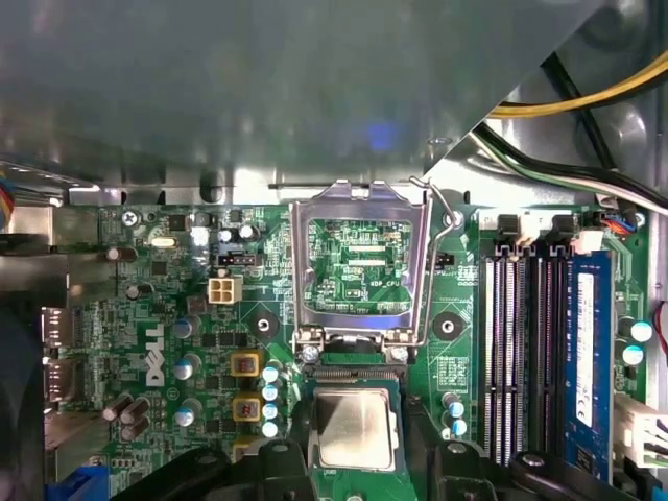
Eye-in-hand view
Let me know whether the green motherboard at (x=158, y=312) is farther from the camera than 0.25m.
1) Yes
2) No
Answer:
2
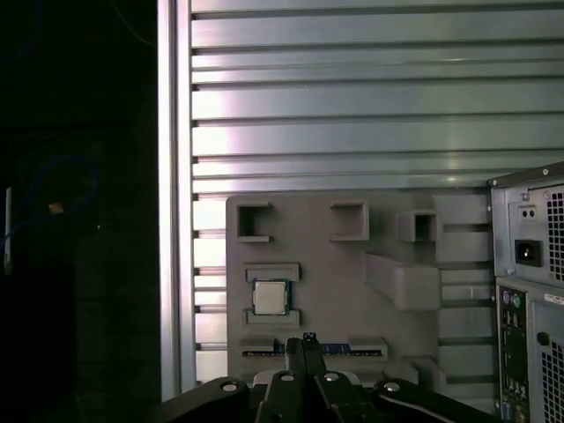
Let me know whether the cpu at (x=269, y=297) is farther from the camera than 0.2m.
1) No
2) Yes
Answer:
2
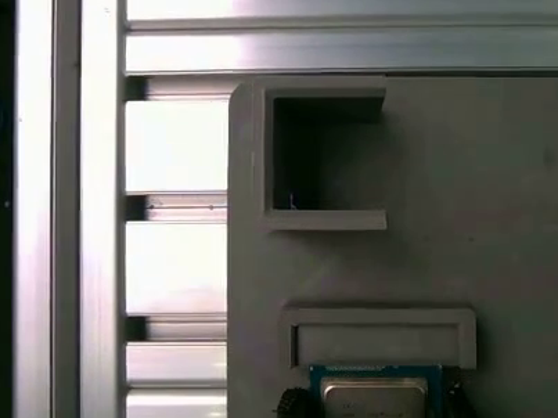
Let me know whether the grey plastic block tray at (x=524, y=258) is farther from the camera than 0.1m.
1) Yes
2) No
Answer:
1
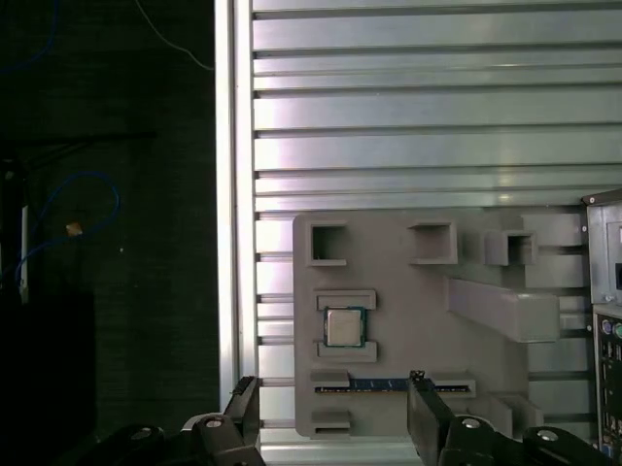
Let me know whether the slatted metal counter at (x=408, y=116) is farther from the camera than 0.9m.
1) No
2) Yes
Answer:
1
